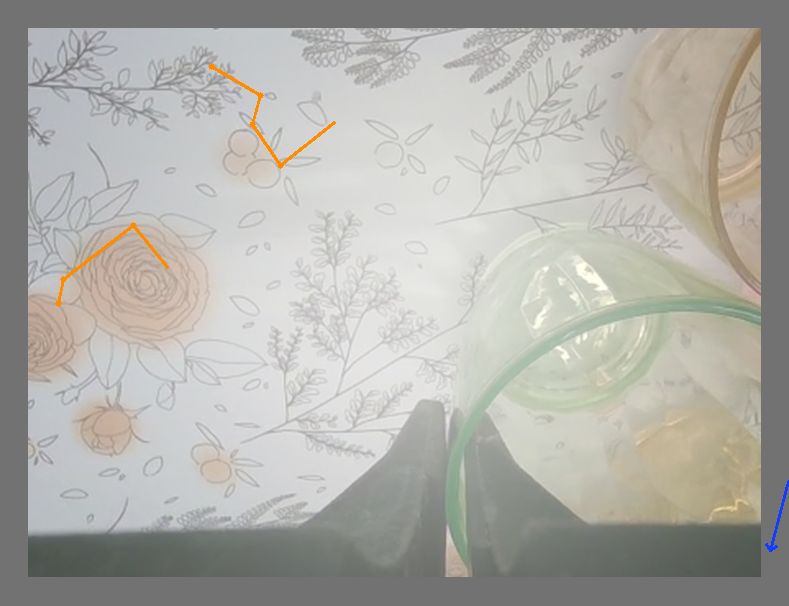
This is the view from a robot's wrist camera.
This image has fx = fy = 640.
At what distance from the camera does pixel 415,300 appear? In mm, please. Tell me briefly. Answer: It's roughly 209 millimeters from the lens.
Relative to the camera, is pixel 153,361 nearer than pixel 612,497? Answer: No.
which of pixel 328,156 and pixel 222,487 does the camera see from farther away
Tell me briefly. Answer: That would be pixel 222,487.
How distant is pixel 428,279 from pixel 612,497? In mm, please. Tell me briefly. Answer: 87 millimeters or so.
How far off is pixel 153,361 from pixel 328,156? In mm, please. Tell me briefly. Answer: 89 millimeters
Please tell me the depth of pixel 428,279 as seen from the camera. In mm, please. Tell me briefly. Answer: 206 millimeters.
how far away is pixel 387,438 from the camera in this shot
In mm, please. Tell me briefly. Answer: Approximately 228 millimeters.
